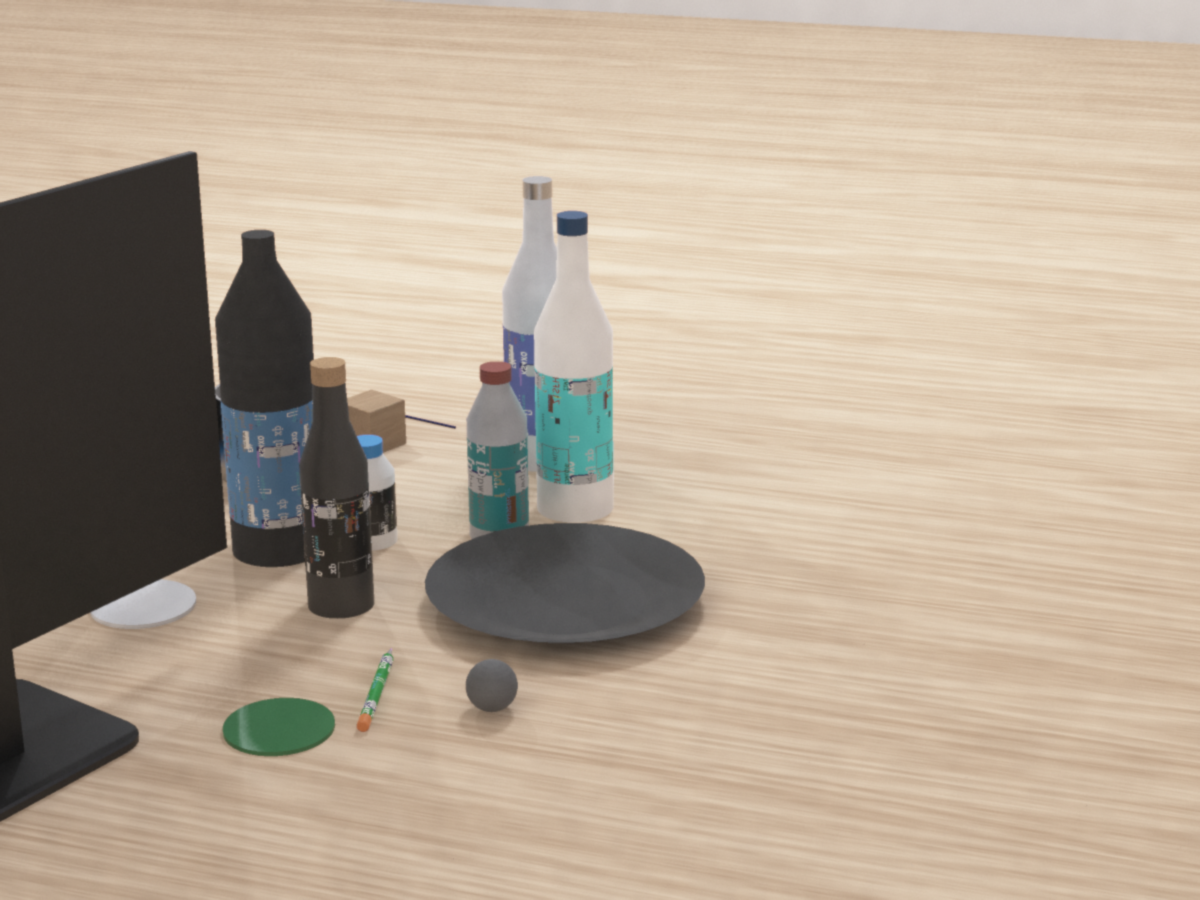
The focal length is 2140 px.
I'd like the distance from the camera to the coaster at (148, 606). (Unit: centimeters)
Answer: As far as I can tell, the coaster at (148, 606) is 192 cm from the camera.
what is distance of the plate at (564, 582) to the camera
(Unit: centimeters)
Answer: Along the camera's viewing axis, the plate at (564, 582) is 196 cm out.
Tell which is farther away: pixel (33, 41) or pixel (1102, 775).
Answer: Seen from the camera, of pixel (33, 41) and pixel (1102, 775) the further one is pixel (33, 41).
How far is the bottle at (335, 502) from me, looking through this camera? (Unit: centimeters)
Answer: The bottle at (335, 502) sits 186 cm from the camera.
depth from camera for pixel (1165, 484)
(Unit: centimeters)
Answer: Looking through the camera, pixel (1165, 484) is about 218 cm away.
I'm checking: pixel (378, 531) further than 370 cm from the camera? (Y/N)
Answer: N.
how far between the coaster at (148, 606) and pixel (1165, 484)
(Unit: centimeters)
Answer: Measured point to point, the coaster at (148, 606) and pixel (1165, 484) are 102 cm apart.
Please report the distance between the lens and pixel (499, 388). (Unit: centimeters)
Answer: Measured from the camera, pixel (499, 388) is 201 cm away.
